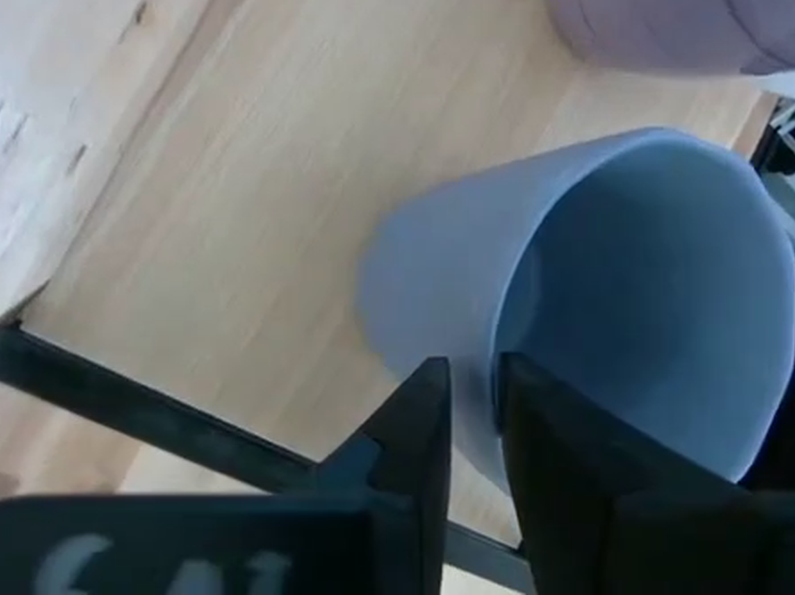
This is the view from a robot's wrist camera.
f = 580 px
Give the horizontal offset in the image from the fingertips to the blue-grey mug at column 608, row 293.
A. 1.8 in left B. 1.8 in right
B
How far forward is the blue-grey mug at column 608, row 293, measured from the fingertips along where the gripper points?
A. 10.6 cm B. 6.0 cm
B
